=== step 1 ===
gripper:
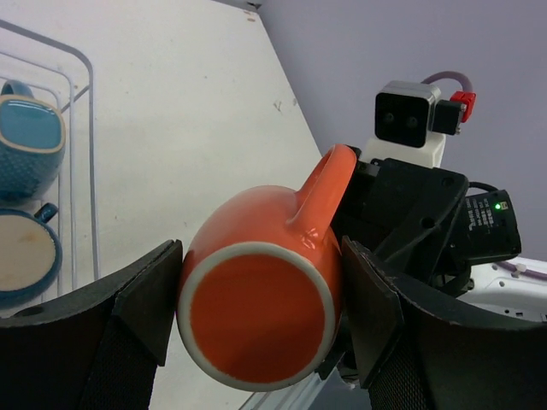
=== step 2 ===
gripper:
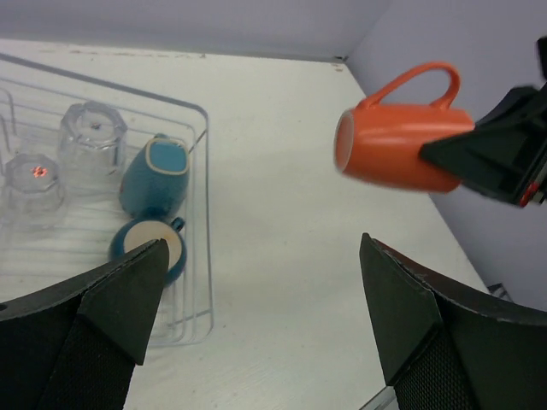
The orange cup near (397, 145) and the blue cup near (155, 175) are 25.4 cm apart.
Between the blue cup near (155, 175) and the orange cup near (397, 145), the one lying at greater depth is the blue cup.
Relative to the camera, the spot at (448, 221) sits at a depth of 85.3 cm.
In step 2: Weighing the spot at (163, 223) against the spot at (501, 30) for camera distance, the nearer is the spot at (163, 223).
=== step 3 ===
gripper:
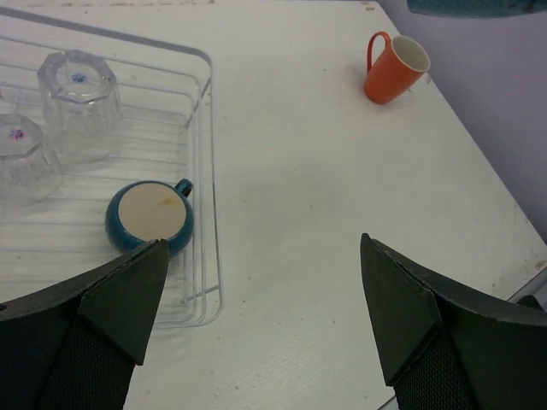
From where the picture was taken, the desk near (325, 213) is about 49.2 cm away.
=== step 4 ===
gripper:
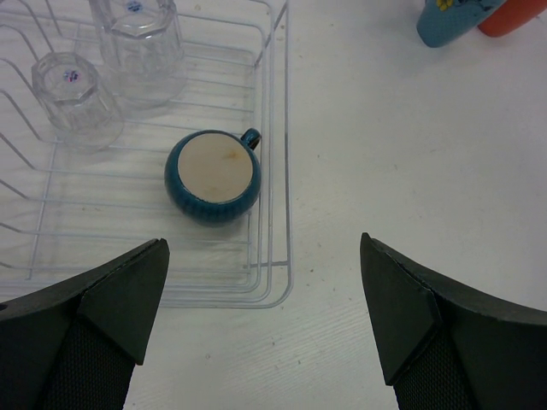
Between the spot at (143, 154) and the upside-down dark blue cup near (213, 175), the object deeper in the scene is the spot at (143, 154).
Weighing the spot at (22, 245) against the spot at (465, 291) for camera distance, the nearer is the spot at (465, 291).
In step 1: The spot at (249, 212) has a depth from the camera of 13.2 cm.
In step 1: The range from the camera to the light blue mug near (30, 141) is 26.3 cm.
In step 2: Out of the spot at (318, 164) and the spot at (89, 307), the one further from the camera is the spot at (318, 164).
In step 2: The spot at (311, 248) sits 57.6 cm from the camera.
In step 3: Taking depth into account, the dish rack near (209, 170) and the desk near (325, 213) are 17.7 cm apart.
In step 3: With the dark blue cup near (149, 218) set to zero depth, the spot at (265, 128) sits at 20.6 cm.
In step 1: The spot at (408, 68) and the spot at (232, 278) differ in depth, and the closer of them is the spot at (232, 278).
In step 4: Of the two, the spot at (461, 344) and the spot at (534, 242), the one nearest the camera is the spot at (461, 344).
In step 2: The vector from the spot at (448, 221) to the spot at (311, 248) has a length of 47.2 cm.
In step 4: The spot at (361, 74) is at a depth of 43.4 cm.
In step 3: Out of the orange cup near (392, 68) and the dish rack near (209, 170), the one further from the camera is the orange cup.
